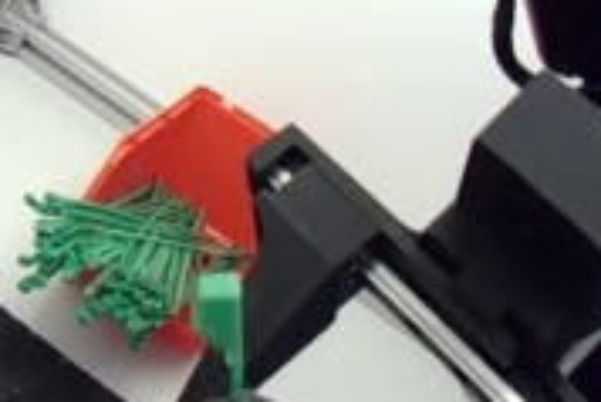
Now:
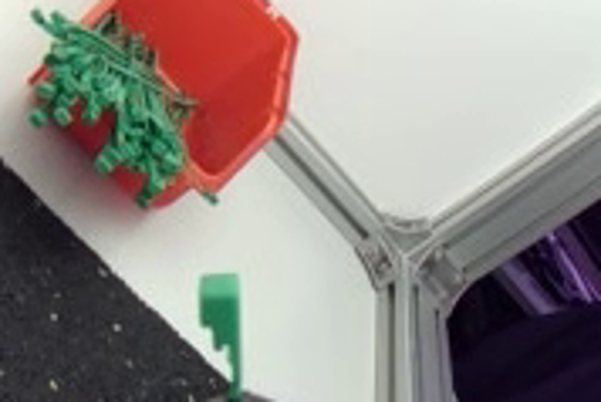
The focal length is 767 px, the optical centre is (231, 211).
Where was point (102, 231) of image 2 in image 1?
[138, 380]
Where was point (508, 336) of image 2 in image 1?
out of view
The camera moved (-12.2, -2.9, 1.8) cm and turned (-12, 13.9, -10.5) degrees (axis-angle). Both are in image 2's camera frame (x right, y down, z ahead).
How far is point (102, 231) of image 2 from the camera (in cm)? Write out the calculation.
Same point in image 1: (138, 380)
Lens distortion: small
With the camera's turn undone = (138, 380) rotated by (12, -13.9, 10.5) degrees = (-72, 184)
Parallax in x = -72 - 102 = -174 px
Pixels from centre = -72 - 231 = -303 px
Depth = (focal length × move right - pixels from centre × move ahead) / parallax = (767 × (-12.2) - (-303) × 1.8) / (-174) = (-9357.4 - (-545.4)) / (-174) = -8812 / (-174) = 50.6 cm
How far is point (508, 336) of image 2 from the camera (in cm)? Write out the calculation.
Same point in image 1: out of view, so can't triangulate
Depth ≈ 112.2 cm
